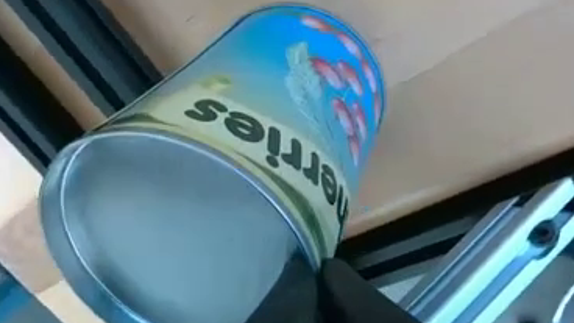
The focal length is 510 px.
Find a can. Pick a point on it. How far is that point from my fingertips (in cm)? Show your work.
Where the fingertips would meet: pixel (310, 280), depth ≈ 11.0 cm
Can: pixel (201, 189), depth ≈ 10.7 cm
Forward = object depth - fingertip depth = 10.7 - 11.0 = -0.3 cm
Right of the fingertips ≈ -2.3 cm
Down from the fingertips ≈ -2.0 cm
Total distance = √(forward² + right² + down²) = √((-0.3)² + (-2.3)² + (-2.0)²) = 3.1 cm
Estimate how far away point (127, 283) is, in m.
0.12
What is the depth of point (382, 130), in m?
0.18
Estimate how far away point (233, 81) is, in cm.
11.6
